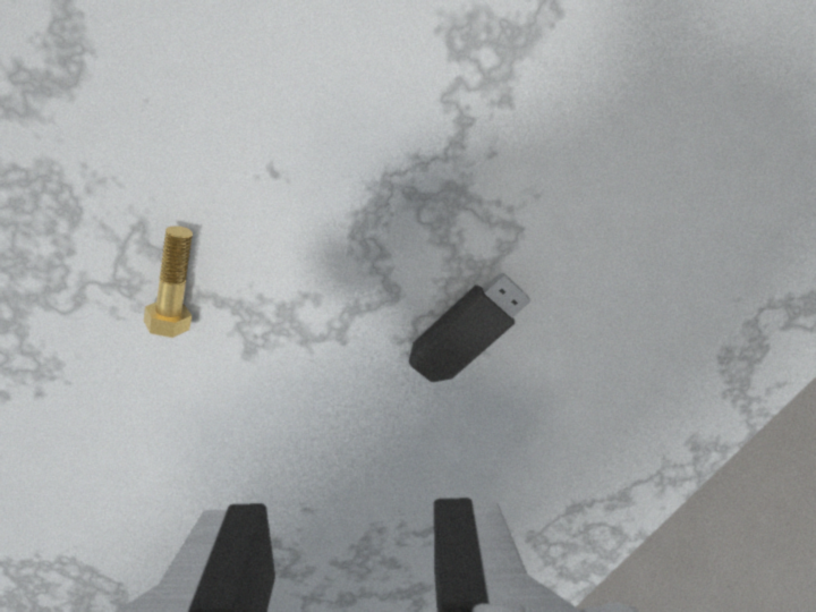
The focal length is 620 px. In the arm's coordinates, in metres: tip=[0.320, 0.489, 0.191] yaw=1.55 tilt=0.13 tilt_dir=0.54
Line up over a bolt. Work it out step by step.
Bolt: pixel (171, 287)
Going straight down, the gripper lands at: (350, 271)
Gap right in the picture ≈ -0.054 m
Gap up in the picture ≈ 0.003 m
Picture right, in the arm's axes = (cos(yaw), sin(yaw)) = (cos(1.55), sin(1.55)) = (0.021, 1.000)
Picture up, in the arm's axes = (-sin(yaw), cos(yaw)) = (-1.000, 0.021)
Move = gap right · picture right + gap up · picture up = -0.054 · (0.021, 1.000) + 0.003 · (-1.000, 0.021) = (-0.004, -0.054) m
Target = tip + move = (0.320, 0.489) + (-0.004, -0.054) = (0.316, 0.435) m
Length of the move = √((-0.004)² + (-0.054)²) = 0.054 m
Lined up to begin with (within 0.02 m)? 0.054 ≥ 0.02, so no
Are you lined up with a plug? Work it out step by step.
Plug: pixel (467, 329)
Going straight down, the gripper lands at: (350, 271)
Gap right in the picture ≈ 0.038 m
Gap up in the picture ≈ -0.020 m
Picture right, in the arm's axes = (cos(yaw), sin(yaw)) = (cos(1.55), sin(1.55)) = (0.021, 1.000)
Picture up, in the arm's axes = (-sin(yaw), cos(yaw)) = (-1.000, 0.021)
Move = gap right · picture right + gap up · picture up = 0.038 · (0.021, 1.000) + (-0.020) · (-1.000, 0.021) = (0.021, 0.038) m
Target = tip + move = (0.320, 0.489) + (0.021, 0.038) = (0.341, 0.527) m
Length of the move = √(0.021² + 0.038²) = 0.043 m
Lined up (within 0.02 m)? 0.043 ≥ 0.02, so no
